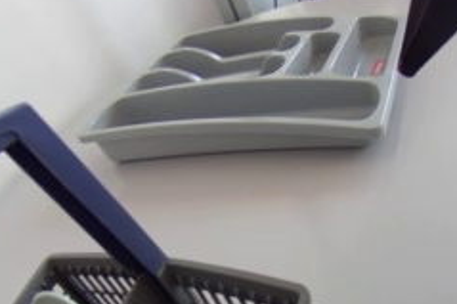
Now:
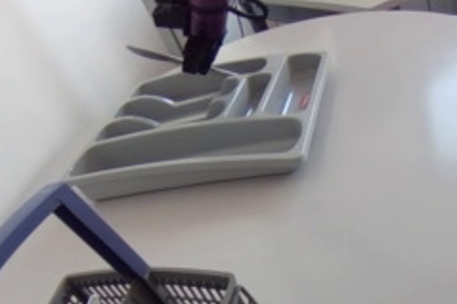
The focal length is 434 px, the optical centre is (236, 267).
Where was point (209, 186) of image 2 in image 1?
[257, 154]
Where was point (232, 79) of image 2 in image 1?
[291, 35]
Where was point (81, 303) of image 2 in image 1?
[67, 295]
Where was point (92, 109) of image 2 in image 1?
[128, 64]
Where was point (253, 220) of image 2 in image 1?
[311, 202]
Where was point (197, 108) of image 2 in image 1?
[249, 65]
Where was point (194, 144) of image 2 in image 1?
[241, 103]
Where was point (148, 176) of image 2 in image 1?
[182, 136]
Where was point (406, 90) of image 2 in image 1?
out of view
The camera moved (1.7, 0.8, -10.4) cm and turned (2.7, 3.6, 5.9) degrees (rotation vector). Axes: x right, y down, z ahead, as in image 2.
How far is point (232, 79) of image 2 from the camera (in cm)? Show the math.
In image 1: (291, 35)
Lens distortion: too large to triangulate
Estimated depth ≈ 61.8 cm
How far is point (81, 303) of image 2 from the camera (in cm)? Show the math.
In image 1: (67, 295)
Lens distortion: too large to triangulate
Estimated depth ≈ 31.9 cm
